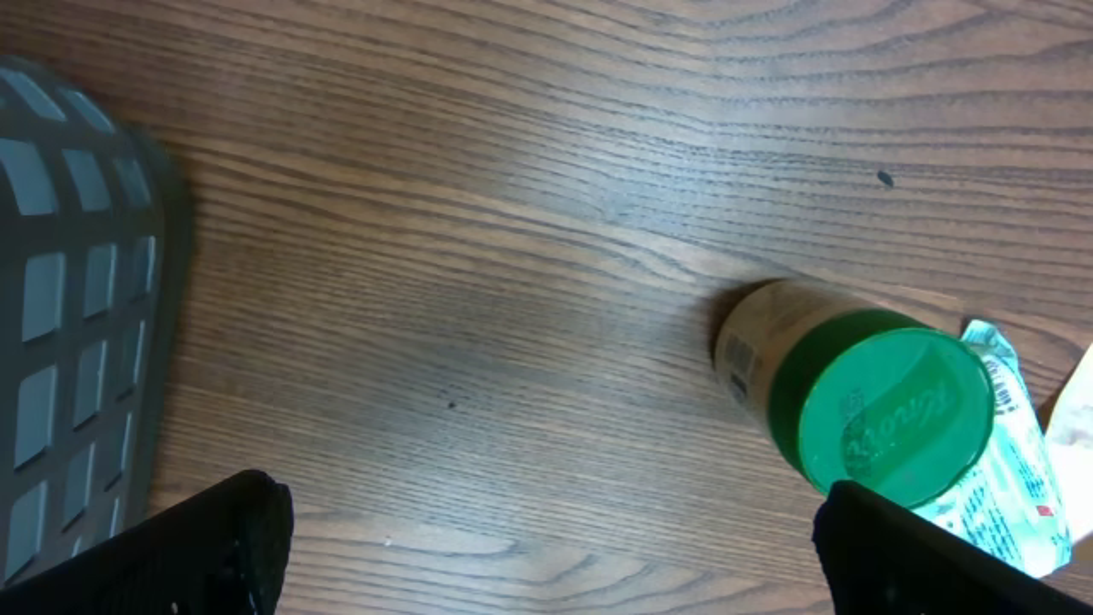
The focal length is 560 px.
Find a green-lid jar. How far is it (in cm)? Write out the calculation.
Pixel: (863, 386)
Endpoints: (816, 488), (882, 308)
Size in the image = sqrt((882 - 816)**2 + (488 - 308)**2) = 192 px
Physical size ~ 6.3 cm
Distance from the camera = focal length * physical size / size in the image = 560 * 6.3 / 192 = 18.4 cm
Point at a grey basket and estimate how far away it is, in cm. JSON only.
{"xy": [89, 181], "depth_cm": 15.8}
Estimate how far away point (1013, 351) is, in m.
0.25
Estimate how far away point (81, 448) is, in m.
0.18
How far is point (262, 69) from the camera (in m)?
0.22
